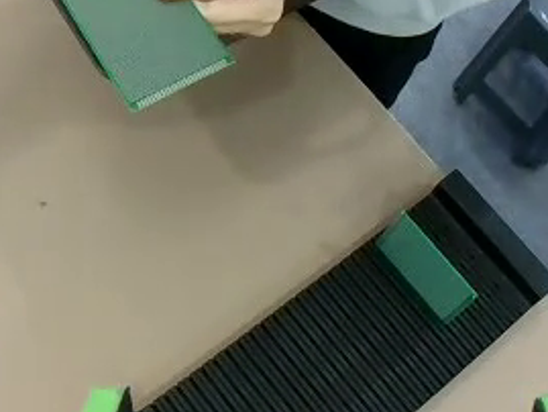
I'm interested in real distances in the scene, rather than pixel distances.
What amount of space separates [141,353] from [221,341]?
0.285 ft

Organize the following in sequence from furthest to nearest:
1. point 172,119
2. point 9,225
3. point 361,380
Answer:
point 172,119 > point 9,225 > point 361,380

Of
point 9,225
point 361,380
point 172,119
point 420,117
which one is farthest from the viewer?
point 420,117

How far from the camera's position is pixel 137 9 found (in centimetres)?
57.3

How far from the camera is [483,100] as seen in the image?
74.98 inches

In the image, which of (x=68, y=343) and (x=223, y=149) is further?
(x=223, y=149)

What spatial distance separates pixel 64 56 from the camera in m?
0.898

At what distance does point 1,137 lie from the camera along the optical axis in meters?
0.850

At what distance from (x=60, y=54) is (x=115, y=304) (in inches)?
13.37

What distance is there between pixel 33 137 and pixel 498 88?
1.384m

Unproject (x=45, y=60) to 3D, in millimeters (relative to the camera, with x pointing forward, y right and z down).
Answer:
(894, -294, -186)

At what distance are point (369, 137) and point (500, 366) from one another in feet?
1.031

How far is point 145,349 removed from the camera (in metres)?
0.764

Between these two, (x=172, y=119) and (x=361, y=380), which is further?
(x=172, y=119)

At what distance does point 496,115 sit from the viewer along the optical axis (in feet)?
6.301

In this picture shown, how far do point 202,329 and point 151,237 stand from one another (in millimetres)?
120

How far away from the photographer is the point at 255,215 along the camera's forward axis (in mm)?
832

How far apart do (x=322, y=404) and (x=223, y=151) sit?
31.7 centimetres

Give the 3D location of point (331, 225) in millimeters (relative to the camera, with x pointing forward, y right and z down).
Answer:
(834, 65, 22)

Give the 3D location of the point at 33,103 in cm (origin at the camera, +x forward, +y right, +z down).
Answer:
(86.9, -30.0, -12.7)

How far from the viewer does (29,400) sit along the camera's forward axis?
735 mm

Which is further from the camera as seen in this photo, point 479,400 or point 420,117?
point 420,117

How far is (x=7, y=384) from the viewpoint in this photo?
0.740m
